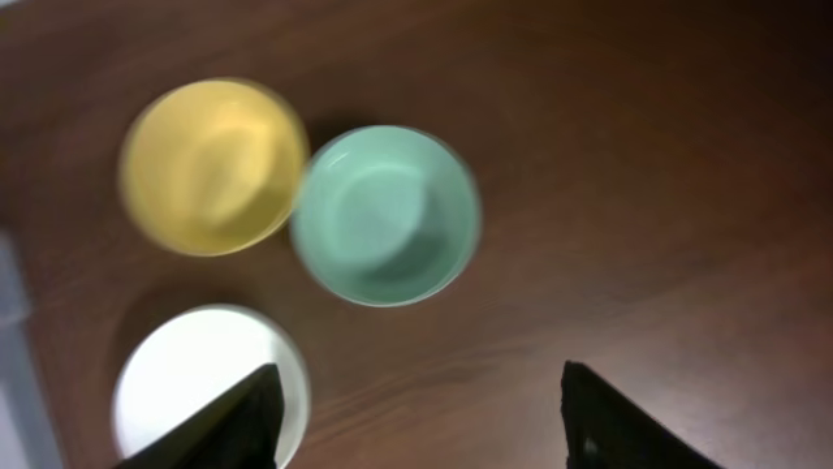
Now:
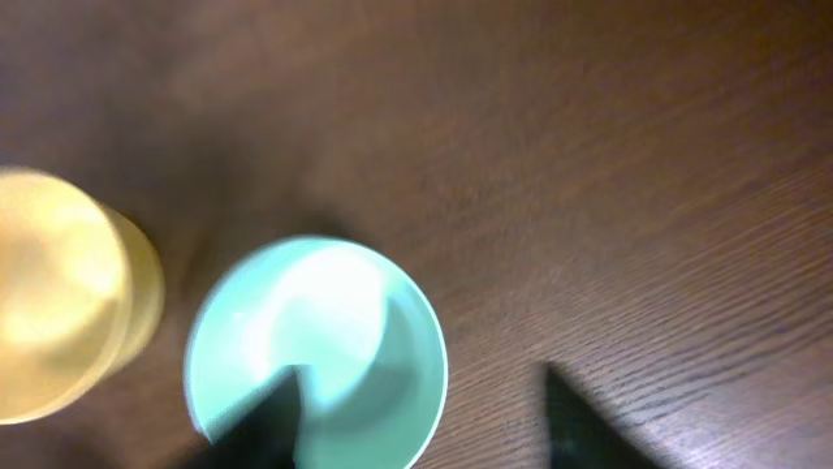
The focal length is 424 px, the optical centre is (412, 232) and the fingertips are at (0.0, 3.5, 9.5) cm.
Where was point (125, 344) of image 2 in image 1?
[285, 215]
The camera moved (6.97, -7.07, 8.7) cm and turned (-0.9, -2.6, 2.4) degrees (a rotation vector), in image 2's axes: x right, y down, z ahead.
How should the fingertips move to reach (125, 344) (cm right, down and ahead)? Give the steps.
Same point in image 1: (285, 215)
Lens distortion: small
Without the rotation = (285, 215) rotated by (0.9, 2.6, -2.4) degrees = (305, 213)
Parallax in x = 305 - 125 = 180 px
Pixels from centre = 305 - 412 = -107 px
Depth = (focal length × move right - pixels from centre × move ahead) / parallax = (424 × 6.97 - (-107) × 8.7) / 180 = (2955.28 - (-930.9)) / 180 = 3886.18 / 180 = 21.6 cm
Right of the camera ≈ -14.8 cm
Down from the camera ≈ 5.8 cm
From the fingertips = (right, down, depth) - fingertips = (-14.8, 5.8, 21.6) - (0.0, 3.5, 9.5) = (-14.8, 2.3, 12.1) cm
If I closed now, would that point be between the fingertips? no
